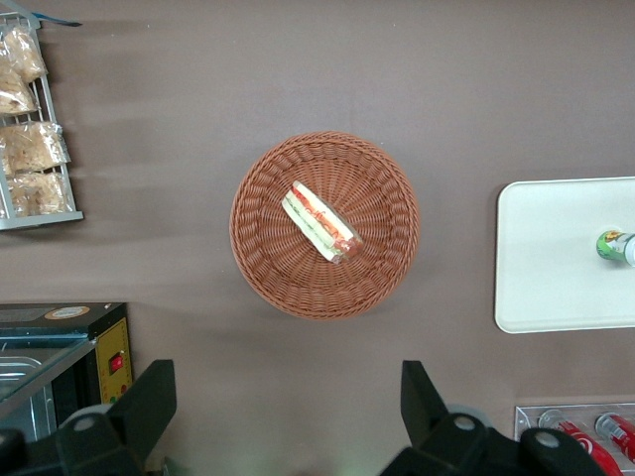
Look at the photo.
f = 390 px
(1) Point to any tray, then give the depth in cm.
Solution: (556,258), 65.0 centimeters
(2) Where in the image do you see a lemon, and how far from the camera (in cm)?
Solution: No lemon in view, so I can't say.
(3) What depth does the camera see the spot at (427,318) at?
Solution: Approx. 66.0 centimeters
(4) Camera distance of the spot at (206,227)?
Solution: Approx. 62.9 centimeters
